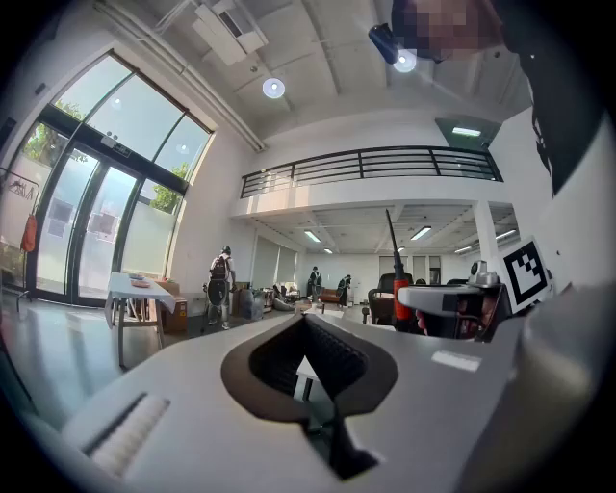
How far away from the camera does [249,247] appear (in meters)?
4.40

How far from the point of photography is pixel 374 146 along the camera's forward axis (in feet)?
9.02

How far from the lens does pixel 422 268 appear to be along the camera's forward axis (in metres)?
5.74

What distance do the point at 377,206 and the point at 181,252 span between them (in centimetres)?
428.0

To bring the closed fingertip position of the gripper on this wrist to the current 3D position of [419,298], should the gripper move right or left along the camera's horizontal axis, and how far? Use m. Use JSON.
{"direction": "right", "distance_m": 0.129}

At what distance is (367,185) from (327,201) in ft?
2.58

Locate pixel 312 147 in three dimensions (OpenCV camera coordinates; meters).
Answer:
(0.209, -2.514, 3.387)

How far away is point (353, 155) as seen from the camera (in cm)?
287.3

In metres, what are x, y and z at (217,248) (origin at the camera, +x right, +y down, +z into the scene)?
(-2.176, 0.135, 3.291)

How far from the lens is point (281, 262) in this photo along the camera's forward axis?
6.35m

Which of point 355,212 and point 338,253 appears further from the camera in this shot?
point 338,253

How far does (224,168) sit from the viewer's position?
331.6cm

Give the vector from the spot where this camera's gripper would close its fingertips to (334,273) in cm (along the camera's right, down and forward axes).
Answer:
(140.2, 137.6, 650.3)

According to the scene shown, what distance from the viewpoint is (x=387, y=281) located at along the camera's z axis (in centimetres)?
124.3

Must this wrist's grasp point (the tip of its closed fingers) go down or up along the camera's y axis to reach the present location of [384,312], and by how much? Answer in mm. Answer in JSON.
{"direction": "down", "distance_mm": 612}

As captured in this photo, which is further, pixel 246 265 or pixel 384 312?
pixel 246 265

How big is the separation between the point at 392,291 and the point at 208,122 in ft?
16.84

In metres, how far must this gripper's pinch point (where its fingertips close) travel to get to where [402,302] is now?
0.13

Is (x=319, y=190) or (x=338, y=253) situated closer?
(x=319, y=190)

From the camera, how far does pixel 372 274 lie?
6081 mm

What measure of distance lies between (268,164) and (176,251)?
128.19 inches

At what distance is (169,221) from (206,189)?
3.699 feet

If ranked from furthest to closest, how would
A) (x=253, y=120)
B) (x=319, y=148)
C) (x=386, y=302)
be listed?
(x=253, y=120)
(x=319, y=148)
(x=386, y=302)

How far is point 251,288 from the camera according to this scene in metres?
4.36

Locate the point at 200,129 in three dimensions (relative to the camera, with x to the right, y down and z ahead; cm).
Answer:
(-268.8, -296.4, 267.7)

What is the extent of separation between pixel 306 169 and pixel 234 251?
289.0cm

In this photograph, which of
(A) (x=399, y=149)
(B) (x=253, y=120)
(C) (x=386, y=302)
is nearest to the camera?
(C) (x=386, y=302)
